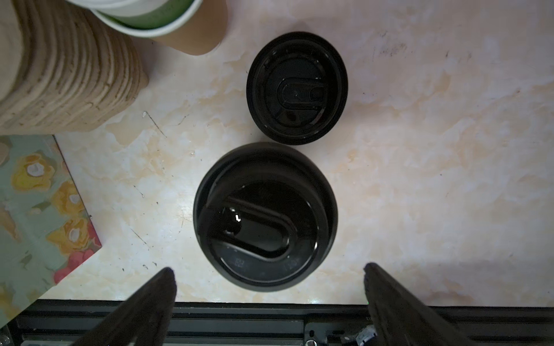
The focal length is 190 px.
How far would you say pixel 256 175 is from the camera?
0.102 m

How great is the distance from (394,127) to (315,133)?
3.97 inches

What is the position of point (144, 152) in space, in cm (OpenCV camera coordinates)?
(-14.6, -1.5, 22.7)

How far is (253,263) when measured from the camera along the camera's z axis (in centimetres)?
11.0

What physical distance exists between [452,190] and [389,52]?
0.544 feet

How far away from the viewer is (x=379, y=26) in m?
0.195

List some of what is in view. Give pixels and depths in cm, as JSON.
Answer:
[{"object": "loose lid", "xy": [296, 88], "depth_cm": 18.9}, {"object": "lidded cup", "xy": [265, 216], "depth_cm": 10.4}]

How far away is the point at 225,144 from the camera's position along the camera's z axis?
0.223 metres

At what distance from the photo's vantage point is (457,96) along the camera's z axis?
0.677 ft

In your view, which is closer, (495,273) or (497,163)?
(497,163)

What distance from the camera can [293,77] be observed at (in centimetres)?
18.7

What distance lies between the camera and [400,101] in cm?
20.9

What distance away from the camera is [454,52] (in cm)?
19.8

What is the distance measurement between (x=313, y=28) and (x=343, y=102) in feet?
0.275

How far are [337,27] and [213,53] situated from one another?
0.426 ft

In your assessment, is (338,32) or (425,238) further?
(425,238)

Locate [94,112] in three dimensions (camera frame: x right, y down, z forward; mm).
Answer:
(-140, -40, 155)

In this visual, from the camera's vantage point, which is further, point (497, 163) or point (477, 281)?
point (477, 281)
